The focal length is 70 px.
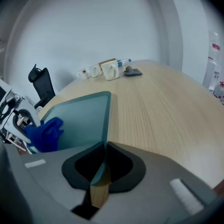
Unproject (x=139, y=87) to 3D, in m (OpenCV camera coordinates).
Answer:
(0.095, -0.085, 0.208)

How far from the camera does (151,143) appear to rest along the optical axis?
8.8 cm

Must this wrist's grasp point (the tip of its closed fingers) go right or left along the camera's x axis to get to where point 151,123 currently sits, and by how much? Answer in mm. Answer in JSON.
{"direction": "right", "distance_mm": 86}

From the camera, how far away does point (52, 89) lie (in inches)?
23.55

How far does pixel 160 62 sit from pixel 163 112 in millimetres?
898

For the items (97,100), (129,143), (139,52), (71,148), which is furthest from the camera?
(139,52)

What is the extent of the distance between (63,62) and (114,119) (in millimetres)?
1101

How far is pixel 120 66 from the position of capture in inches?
21.35

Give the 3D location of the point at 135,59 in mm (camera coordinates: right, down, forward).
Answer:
(274, -603, 618)

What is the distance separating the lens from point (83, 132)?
0.440ft

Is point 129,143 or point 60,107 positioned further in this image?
point 60,107

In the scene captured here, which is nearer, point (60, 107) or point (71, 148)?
point (71, 148)

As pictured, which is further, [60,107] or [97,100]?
[60,107]

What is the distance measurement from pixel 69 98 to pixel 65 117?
15.2 cm

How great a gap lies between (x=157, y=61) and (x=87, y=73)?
2.682 feet

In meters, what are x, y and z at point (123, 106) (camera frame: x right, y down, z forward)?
(0.030, -0.015, 0.163)

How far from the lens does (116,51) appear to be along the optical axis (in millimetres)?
576

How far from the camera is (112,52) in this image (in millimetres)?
585

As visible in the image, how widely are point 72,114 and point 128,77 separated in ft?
0.959

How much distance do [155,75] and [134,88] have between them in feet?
0.516

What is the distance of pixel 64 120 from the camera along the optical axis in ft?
0.583

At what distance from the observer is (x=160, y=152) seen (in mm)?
74

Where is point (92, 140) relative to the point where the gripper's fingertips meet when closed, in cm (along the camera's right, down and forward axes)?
(-2.4, 0.8, 1.9)

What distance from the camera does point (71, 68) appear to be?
2.339 feet

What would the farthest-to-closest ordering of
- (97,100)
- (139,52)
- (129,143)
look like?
(139,52)
(97,100)
(129,143)

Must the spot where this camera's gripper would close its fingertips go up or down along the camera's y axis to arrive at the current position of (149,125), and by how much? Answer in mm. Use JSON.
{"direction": "up", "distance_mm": 26}

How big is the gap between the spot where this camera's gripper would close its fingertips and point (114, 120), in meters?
0.049
